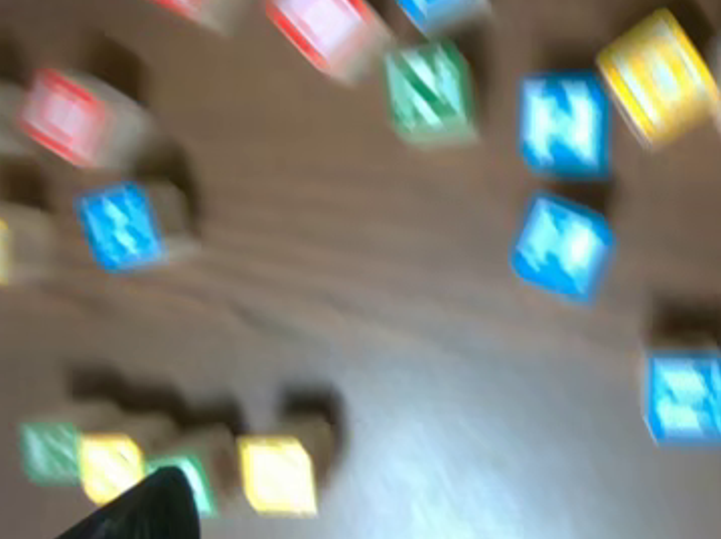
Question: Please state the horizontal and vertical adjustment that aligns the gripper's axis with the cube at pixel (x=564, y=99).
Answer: right 4.0cm, up 2.7cm

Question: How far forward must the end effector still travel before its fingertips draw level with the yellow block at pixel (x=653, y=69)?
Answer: 17.1cm

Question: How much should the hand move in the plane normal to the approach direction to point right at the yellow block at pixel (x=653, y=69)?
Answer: right 7.1cm, up 3.8cm

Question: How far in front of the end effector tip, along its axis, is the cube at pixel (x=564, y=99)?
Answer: 17.3cm

